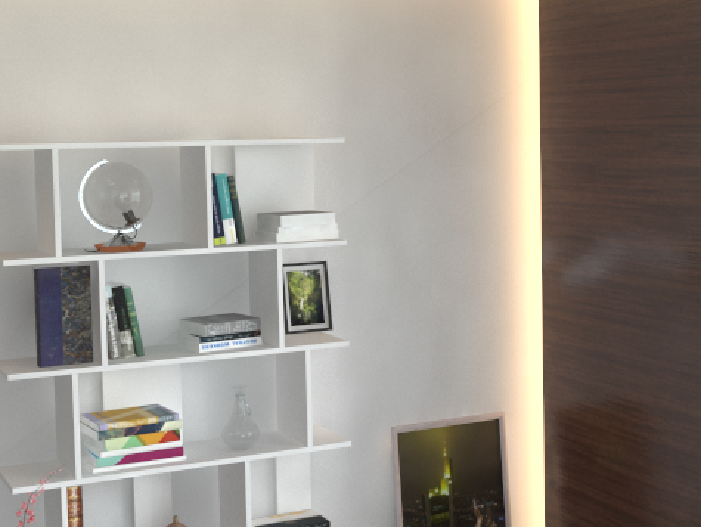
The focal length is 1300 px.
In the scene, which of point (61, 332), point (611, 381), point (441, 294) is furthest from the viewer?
point (441, 294)

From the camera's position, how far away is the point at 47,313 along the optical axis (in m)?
4.29

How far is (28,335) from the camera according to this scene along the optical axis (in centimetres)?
451

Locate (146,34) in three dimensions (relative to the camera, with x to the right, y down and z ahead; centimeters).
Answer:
(-70, -79, 457)

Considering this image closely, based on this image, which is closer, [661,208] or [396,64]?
[661,208]

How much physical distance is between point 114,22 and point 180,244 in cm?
79

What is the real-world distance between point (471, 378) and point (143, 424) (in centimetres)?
140

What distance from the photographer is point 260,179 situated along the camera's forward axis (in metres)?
4.75

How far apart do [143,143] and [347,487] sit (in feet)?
5.21

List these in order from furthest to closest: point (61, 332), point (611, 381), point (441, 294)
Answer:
point (441, 294), point (611, 381), point (61, 332)

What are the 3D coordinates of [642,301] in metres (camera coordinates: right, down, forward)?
(1.03, 0.14, 4.53)

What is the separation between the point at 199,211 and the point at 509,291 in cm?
142

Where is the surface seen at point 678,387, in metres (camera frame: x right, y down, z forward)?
(1.12, 0.42, 4.38)

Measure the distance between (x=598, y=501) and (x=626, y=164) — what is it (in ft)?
4.22

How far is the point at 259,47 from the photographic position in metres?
4.73

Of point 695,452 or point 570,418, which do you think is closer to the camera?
point 695,452

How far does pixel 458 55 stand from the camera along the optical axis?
16.6ft

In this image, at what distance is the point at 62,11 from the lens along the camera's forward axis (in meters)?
4.45

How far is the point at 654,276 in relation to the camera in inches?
176

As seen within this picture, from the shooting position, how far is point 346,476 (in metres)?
5.02

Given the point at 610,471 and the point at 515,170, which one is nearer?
the point at 610,471

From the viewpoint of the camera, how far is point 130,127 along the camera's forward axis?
15.0ft

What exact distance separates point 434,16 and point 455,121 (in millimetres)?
413
